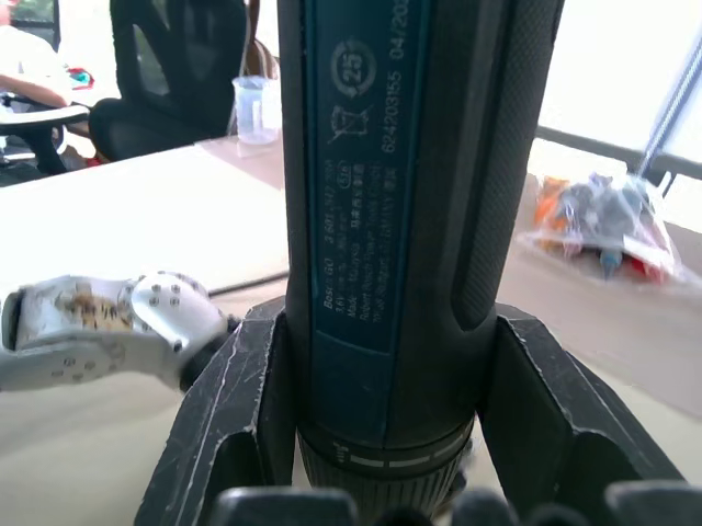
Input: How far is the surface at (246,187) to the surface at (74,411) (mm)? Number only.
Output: 371
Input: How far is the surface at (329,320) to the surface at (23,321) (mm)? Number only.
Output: 237
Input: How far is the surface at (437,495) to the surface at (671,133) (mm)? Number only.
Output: 944
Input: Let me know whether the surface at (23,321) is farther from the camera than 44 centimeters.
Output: Nope.
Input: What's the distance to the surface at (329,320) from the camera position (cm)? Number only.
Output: 6.7
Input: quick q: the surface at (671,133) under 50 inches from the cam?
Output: Yep.
